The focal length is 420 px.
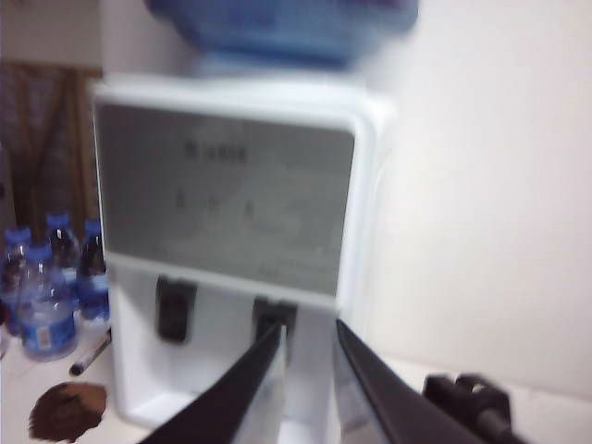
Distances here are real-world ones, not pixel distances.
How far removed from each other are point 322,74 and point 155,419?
0.457 m

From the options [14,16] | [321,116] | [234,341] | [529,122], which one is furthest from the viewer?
[14,16]

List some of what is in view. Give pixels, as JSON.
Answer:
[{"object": "water dispenser", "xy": [232, 240]}]

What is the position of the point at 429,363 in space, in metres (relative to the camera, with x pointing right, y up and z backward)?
(0.207, -0.230, -0.680)

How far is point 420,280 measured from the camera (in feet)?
2.109

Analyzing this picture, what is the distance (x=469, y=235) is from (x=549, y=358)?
22.8 centimetres

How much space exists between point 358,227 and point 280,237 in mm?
67

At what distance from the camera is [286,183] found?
1.141 ft

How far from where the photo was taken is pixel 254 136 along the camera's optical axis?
0.344 m

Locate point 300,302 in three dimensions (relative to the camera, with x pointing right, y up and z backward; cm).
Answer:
(-0.1, -7.4, -38.0)

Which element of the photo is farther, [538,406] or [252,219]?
[538,406]

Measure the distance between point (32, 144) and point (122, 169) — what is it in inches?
79.82

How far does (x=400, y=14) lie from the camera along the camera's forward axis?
0.439m

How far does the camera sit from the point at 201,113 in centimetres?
35.1

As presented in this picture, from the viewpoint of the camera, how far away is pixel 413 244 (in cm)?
62.9

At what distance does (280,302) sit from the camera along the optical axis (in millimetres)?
407

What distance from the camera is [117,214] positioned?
0.400 m
